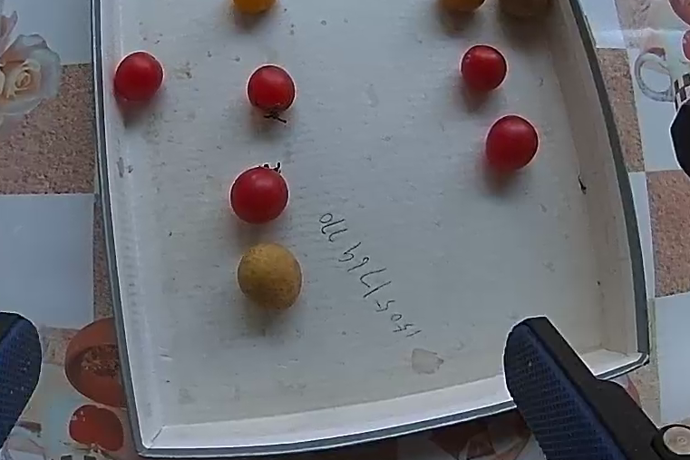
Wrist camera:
Width across the red tomato seen at (261, 194), please. (in cm) Answer: Best guess: 2.2 cm.
Tell me the distance from the viewpoint to the white tray. (in cm) Answer: I'd estimate 23.7 cm.
